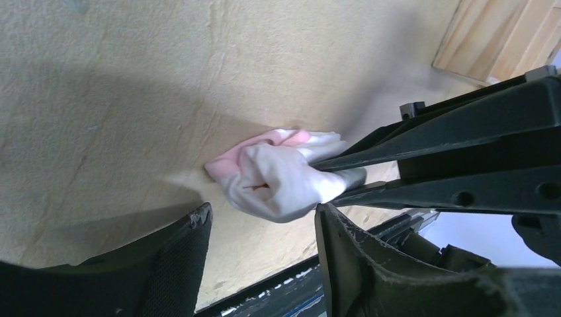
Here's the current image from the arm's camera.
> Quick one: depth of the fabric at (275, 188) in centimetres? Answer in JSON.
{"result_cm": 13.7}
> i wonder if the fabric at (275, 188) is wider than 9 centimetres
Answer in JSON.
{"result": false}
